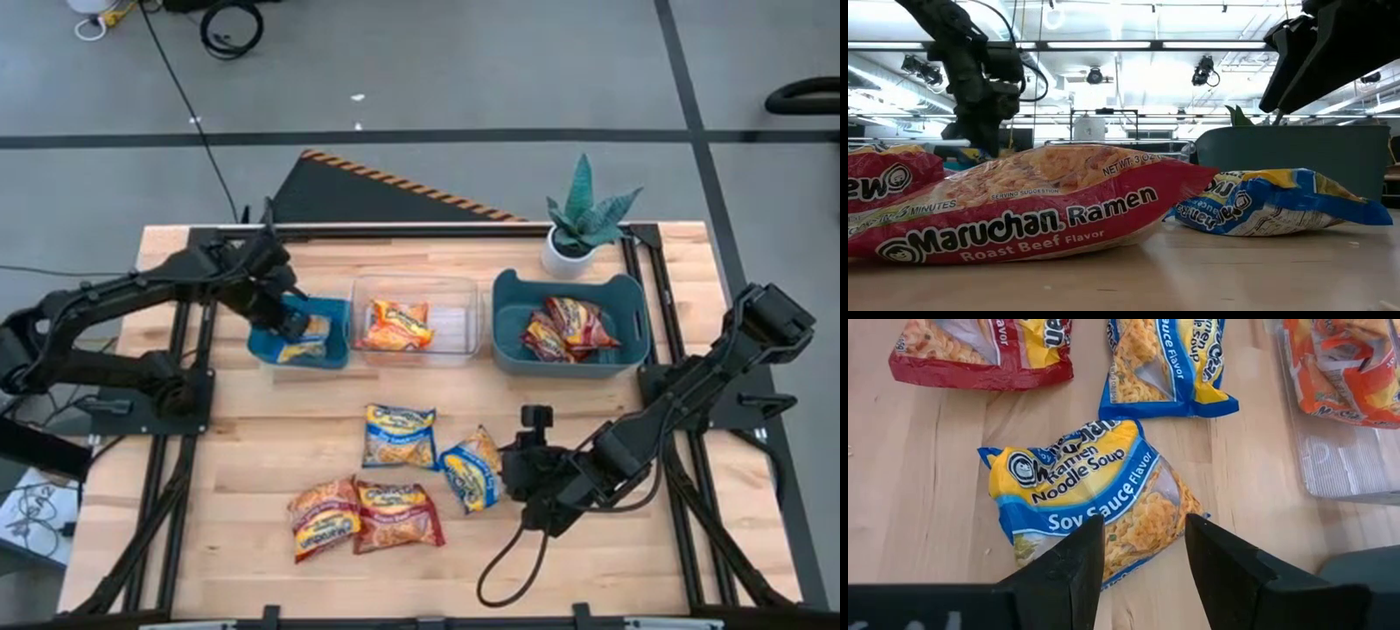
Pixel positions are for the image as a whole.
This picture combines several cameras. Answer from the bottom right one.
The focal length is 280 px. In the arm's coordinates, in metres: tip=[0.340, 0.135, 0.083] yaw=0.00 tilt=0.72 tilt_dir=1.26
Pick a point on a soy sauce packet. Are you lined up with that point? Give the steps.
Soy sauce packet: pixel (1091, 487)
Spot straight below the gripper: (1116, 538)
Gap right in the picture ≈ -0.017 m
Gap up in the picture ≈ 0.028 m
Picture right, in the arm's axes = (cos(yaw), sin(yaw)) = (cos(0.00), sin(0.00)) = (1.000, 0.000)
Picture up, in the arm's axes = (-sin(yaw), cos(yaw)) = (0.000, 1.000)
Move = gap right × picture right + gap up × picture up = -0.017 × (1.000, 0.000) + 0.028 × (0.000, 1.000) = (-0.017, 0.028) m
New position = tip + move = (0.340, 0.135) + (-0.017, 0.028) = (0.323, 0.163) m
Length of the move = √((-0.017)² + 0.028²) = 0.033 m
Lined up (within 0.02 m)? 0.033 ≥ 0.02, so no
